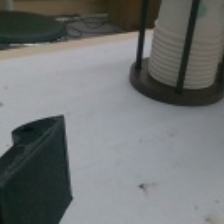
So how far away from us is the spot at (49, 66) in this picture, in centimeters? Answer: 41.9cm
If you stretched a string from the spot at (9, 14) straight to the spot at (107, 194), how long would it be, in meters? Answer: 1.206m
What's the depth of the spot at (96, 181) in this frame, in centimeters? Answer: 24.9cm
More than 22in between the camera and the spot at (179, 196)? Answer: No
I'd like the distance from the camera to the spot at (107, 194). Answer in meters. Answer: 0.238m
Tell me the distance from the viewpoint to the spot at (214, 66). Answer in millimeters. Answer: 367mm
